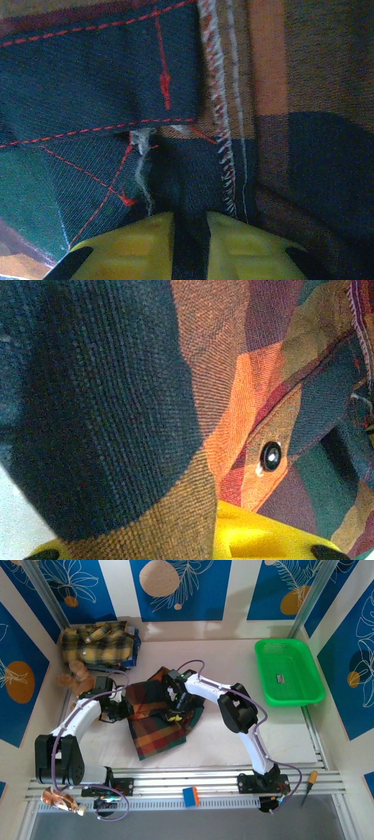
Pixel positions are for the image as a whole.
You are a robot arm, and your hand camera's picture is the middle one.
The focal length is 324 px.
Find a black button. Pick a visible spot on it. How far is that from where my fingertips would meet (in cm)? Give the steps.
Where the fingertips would meet: pixel (184, 514), depth ≈ 9.4 cm
Black button: pixel (270, 455), depth ≈ 13.5 cm
Ahead = object depth - fingertip depth = 13.5 - 9.4 = 4.1 cm
Right of the fingertips ≈ 3.7 cm
Down from the fingertips ≈ -0.9 cm
Total distance = √(ahead² + right² + down²) = √(4.1² + 3.7² + (-0.9)²) = 5.6 cm
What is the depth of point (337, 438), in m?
0.184
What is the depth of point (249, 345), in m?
0.119
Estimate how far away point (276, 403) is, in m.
0.140
